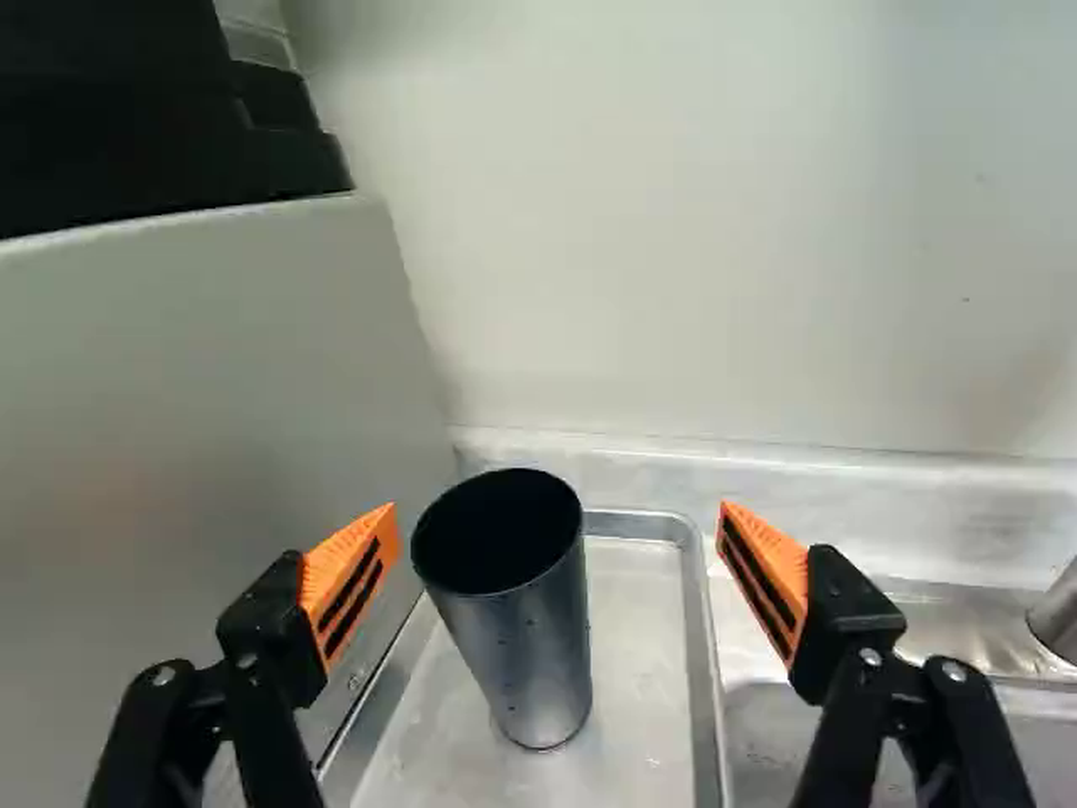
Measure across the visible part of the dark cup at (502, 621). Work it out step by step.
Real size ≈ 17.4 cm
Opposite edges: (492, 471), (511, 740)
Size in pixels = √((511 − 492)² + (740 − 471)²) = 270 px
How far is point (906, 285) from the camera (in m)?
0.283
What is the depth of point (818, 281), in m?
0.297
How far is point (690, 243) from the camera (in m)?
0.305
